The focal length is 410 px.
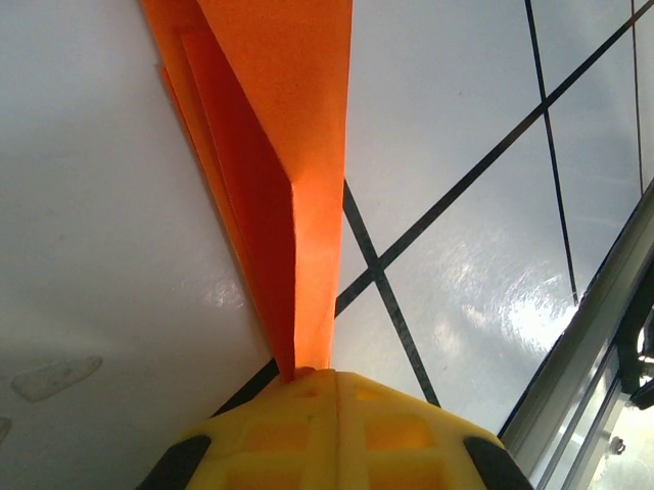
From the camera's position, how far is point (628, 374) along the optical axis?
0.830 ft

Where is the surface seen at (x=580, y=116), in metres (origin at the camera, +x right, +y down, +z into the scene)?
(0.109, -0.056, 0.170)

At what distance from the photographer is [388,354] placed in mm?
109

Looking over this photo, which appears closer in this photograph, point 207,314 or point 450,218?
point 207,314

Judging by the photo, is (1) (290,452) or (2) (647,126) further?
(2) (647,126)

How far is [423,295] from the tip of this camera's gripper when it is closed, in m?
0.040

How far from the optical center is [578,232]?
0.602 feet

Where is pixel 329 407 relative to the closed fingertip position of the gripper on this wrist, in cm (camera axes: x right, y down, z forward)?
(-0.1, -0.5, -2.0)

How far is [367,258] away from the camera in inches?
3.92

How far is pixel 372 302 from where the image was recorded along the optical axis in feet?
0.336

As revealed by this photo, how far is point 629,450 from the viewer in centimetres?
28.4

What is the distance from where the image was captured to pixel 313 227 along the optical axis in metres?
0.079

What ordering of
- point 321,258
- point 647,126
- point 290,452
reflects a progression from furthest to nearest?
point 647,126
point 321,258
point 290,452

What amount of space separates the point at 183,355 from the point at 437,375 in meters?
0.082

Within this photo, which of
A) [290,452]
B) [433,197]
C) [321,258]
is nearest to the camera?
[290,452]

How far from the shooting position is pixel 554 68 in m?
0.150

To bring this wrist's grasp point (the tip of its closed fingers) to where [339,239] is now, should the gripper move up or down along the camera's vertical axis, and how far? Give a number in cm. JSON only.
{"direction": "up", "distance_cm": 3.6}

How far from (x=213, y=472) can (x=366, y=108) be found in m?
0.078

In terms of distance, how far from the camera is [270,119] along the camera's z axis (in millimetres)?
70

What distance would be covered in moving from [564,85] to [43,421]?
191 mm

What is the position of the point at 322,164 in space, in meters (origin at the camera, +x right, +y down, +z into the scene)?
(-0.001, -0.016, 0.079)

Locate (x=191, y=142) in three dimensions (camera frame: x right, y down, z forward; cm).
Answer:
(-2.3, -1.8, 7.0)

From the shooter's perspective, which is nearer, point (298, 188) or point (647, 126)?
point (298, 188)

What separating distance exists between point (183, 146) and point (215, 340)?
36 millimetres

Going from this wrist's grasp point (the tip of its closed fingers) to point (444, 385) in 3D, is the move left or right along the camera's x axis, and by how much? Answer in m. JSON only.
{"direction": "right", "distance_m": 0.036}

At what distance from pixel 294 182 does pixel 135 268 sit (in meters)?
0.031
